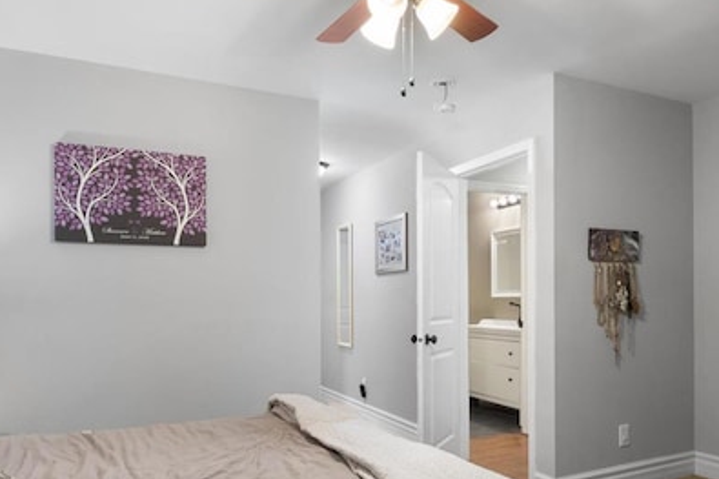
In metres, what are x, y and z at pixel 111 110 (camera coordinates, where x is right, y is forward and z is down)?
(-1.34, 3.04, -0.69)

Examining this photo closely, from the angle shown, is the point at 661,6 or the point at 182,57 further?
the point at 182,57

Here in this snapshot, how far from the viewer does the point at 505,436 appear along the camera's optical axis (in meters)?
4.57

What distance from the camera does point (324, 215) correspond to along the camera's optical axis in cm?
625

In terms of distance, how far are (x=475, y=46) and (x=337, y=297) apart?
11.4 ft

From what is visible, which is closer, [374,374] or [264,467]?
[264,467]

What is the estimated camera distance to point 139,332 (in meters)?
2.98

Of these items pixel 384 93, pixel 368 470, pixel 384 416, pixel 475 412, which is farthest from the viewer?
pixel 475 412

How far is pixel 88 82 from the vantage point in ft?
9.81

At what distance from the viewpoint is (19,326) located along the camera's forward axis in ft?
8.94

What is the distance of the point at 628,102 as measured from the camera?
3489 millimetres

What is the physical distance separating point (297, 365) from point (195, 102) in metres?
1.67

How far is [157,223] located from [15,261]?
711mm

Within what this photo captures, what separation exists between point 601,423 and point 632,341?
21.7 inches

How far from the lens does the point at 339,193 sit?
19.3 ft

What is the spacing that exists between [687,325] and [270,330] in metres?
2.72

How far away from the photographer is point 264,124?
11.2 ft

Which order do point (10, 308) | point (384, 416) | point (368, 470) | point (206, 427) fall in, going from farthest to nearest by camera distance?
1. point (384, 416)
2. point (10, 308)
3. point (206, 427)
4. point (368, 470)

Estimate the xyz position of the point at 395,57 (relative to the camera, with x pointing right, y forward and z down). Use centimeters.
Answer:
(19, 296, -94)

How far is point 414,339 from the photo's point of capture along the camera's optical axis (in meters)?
3.82

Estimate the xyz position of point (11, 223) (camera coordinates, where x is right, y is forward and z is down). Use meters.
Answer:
(-1.76, 2.77, -0.08)

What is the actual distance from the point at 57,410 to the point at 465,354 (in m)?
2.60
